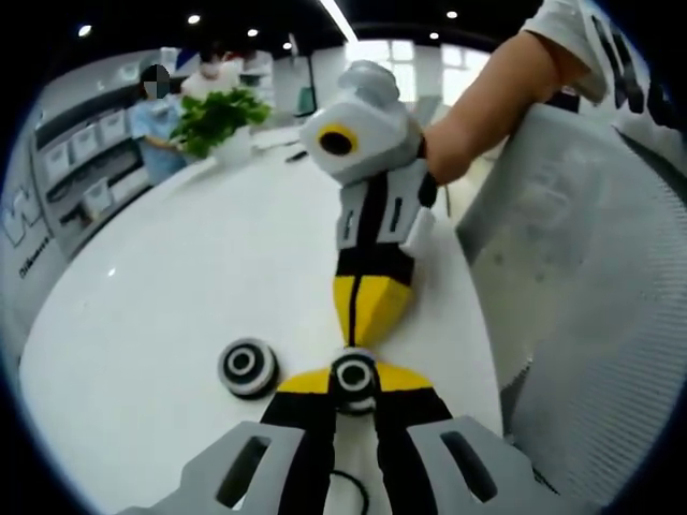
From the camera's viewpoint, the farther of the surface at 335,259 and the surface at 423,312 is the surface at 335,259.
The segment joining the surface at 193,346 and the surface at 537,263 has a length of 169.2 cm.
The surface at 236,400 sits 12.3 cm from the camera.
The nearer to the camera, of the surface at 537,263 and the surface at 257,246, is the surface at 257,246.
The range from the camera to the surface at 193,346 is 15.6 cm.
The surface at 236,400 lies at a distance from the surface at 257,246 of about 18.5 cm.
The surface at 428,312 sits 17.2 cm from the camera.
